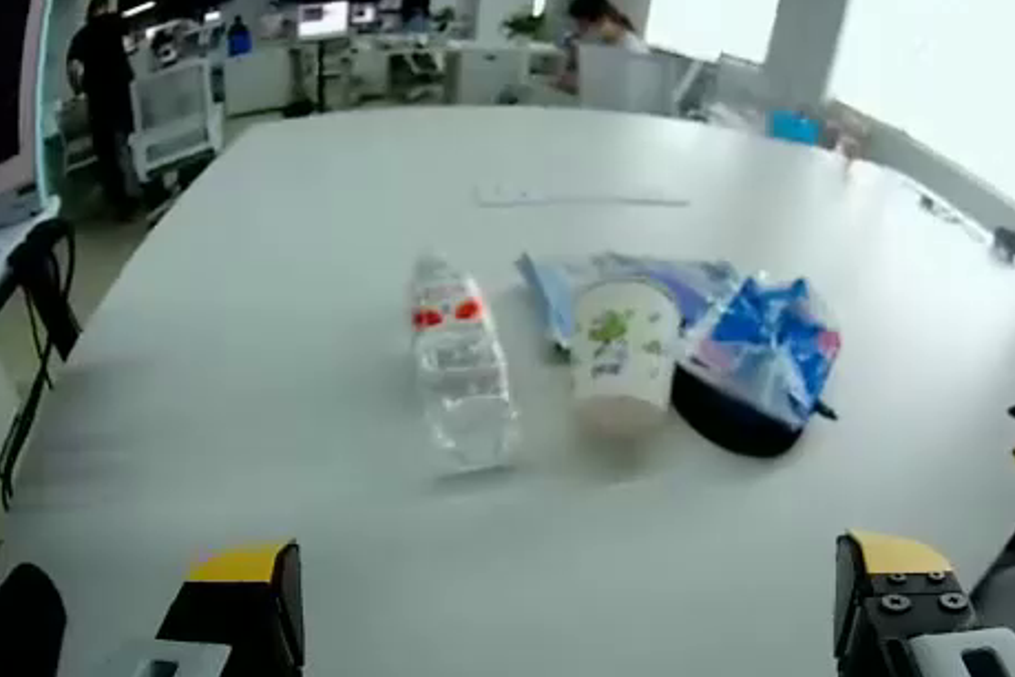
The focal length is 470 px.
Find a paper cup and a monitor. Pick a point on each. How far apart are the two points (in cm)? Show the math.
Paper cup: pixel (624, 319), depth ≈ 26.6 cm
Monitor: pixel (319, 21), depth ≈ 232.0 cm
Difference across the image ≈ 275.4 cm
Depth difference = 232.0 - 26.6 = 205.4 cm
Straight-line distance = √(difference across the image² + depth difference²) = √(275.4² + 205.4²) = 343.6 cm
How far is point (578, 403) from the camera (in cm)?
25.7
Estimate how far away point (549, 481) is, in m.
0.257
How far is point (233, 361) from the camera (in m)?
0.291
